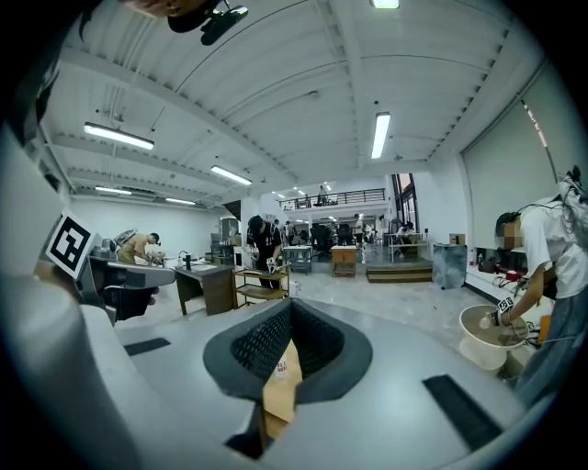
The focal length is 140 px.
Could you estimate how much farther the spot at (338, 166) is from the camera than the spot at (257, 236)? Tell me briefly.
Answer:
That's about 1.59 m.
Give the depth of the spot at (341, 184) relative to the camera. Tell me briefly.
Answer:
5.18 m or so.
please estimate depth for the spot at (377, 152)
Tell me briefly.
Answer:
2.04 m or so.
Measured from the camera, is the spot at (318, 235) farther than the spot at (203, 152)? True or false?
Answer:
True
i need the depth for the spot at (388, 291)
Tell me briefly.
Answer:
2.17 m, roughly.
